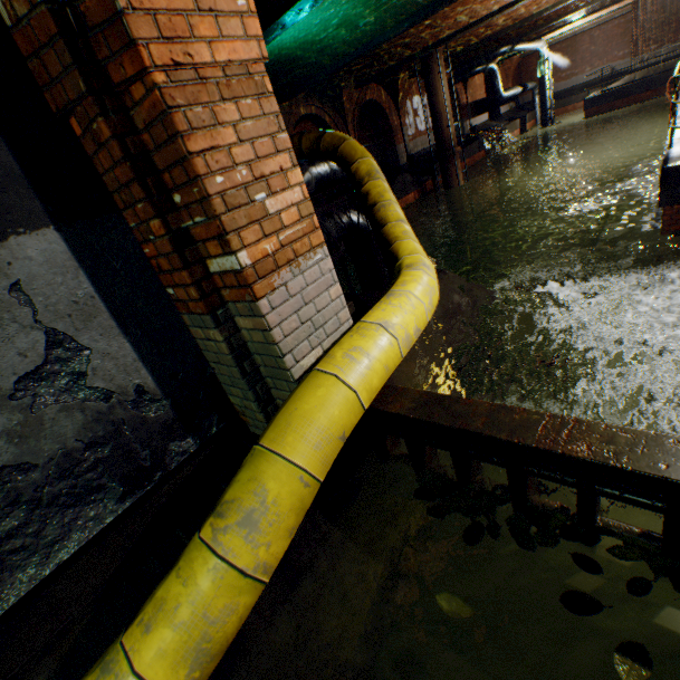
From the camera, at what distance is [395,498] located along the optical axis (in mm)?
2311

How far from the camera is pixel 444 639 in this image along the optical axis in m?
1.72

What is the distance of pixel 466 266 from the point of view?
18.9 m

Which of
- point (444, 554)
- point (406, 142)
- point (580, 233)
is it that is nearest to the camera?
point (444, 554)

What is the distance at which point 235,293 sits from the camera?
2050mm

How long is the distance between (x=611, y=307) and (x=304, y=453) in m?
13.1

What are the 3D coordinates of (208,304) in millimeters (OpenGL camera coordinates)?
(-758, 207, -2057)

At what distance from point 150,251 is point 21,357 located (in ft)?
2.70

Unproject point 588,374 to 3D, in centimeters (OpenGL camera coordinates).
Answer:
(208, -29, -298)

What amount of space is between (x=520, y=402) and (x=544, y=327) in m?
1.11

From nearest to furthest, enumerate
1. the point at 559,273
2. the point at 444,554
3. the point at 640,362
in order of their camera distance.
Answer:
the point at 444,554 → the point at 640,362 → the point at 559,273

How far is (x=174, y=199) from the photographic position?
6.17ft

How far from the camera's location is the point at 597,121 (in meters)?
24.9

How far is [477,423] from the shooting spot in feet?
6.02

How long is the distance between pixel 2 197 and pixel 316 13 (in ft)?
29.5

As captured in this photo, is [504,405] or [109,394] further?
[109,394]

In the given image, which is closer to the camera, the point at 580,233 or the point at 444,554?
the point at 444,554

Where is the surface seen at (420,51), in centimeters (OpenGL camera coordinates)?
(311, 1114, -1380)

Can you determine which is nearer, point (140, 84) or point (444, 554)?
point (140, 84)

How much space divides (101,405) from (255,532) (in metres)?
1.19

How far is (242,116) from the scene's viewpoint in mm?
1825

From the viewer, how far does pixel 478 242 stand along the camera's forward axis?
69.6ft

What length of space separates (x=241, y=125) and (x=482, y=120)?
34620 millimetres
